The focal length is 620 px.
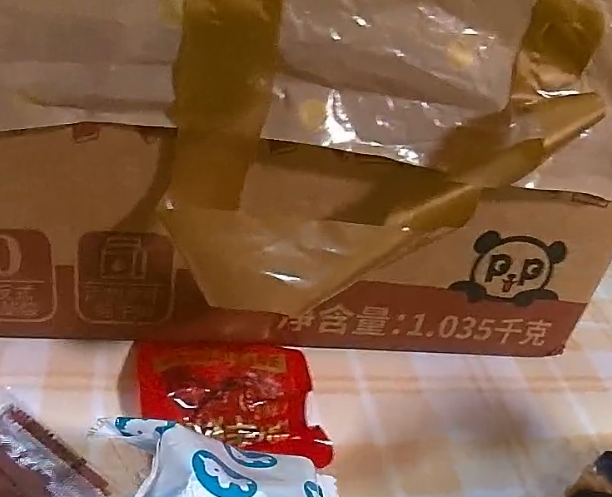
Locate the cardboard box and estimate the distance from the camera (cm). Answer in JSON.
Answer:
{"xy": [261, 87], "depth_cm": 18.9}

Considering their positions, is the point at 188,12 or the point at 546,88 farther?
the point at 546,88

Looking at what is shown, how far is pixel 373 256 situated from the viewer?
17.5 centimetres

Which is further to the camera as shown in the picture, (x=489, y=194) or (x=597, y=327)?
(x=597, y=327)

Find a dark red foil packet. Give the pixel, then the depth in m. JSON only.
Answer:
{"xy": [3, 470], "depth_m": 0.177}

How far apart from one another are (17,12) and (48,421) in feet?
0.458

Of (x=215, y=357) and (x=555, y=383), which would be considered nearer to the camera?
(x=215, y=357)

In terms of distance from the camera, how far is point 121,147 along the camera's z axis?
0.639 ft

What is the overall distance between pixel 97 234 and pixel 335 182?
0.276ft

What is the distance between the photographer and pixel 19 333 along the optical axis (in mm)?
228

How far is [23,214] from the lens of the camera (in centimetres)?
20.1

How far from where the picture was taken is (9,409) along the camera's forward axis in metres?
0.199

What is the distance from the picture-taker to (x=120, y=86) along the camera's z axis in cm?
18.3

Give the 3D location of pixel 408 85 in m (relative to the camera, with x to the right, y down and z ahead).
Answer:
(0.034, -0.054, 0.197)

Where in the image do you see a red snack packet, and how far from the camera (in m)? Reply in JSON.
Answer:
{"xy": [232, 395], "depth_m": 0.218}

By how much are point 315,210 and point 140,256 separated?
0.065m

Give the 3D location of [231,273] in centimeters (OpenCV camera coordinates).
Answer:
(-2.1, 0.7, 17.3)

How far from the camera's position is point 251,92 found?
0.620 ft

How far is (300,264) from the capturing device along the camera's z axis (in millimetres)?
172

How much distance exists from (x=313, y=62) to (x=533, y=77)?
7.8 centimetres
